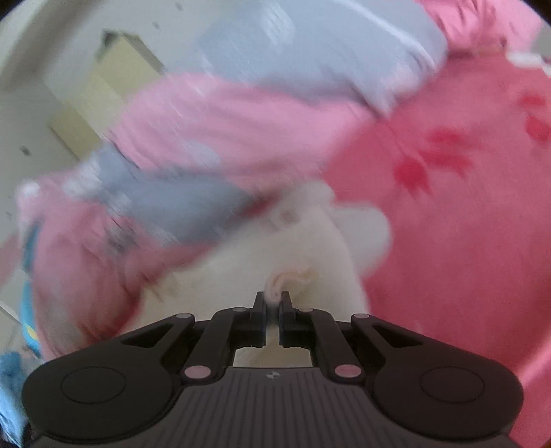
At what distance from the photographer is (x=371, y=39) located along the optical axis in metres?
0.218

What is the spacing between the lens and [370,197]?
0.784 ft

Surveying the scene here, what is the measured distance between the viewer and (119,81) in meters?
1.422

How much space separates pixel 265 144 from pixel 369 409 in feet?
0.935

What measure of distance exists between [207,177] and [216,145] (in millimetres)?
44

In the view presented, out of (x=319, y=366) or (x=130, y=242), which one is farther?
(x=130, y=242)

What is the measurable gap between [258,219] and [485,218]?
263 millimetres

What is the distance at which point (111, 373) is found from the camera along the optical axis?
0.158 feet

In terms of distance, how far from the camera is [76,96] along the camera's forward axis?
4.508 feet

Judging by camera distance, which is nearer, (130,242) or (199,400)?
(199,400)

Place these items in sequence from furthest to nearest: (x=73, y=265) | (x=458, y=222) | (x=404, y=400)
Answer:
1. (x=73, y=265)
2. (x=458, y=222)
3. (x=404, y=400)

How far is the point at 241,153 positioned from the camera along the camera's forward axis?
0.293 m

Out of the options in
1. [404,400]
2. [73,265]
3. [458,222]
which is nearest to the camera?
[404,400]

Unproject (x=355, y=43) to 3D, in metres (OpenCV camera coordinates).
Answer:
(0.091, -0.216, 0.220)

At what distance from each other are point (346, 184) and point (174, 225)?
0.225m

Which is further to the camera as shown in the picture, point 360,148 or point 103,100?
point 103,100

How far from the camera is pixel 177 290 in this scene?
1.083 ft

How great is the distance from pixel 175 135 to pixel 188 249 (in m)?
0.163

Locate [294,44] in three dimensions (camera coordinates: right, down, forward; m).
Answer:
(0.022, -0.203, 0.219)

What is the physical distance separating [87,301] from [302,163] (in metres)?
0.396

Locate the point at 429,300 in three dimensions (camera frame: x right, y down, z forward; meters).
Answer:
(0.096, 0.039, 0.137)

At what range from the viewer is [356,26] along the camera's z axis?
0.210 metres

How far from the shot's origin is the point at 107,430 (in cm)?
3.1
